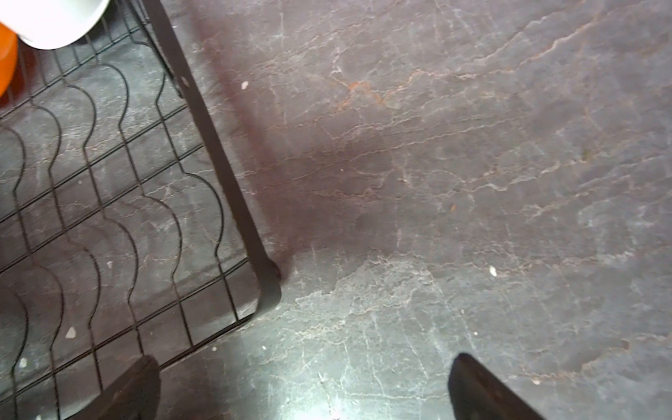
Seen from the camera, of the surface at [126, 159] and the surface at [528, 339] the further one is the surface at [126, 159].
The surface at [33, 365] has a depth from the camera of 8.8 inches.
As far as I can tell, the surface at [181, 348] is 8.6 inches from the camera.
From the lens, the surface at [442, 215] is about 8.9 inches away.
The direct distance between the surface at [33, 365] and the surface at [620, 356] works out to 16.5 inches.
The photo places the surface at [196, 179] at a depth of 9.4 inches.
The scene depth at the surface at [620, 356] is 8.1 inches.
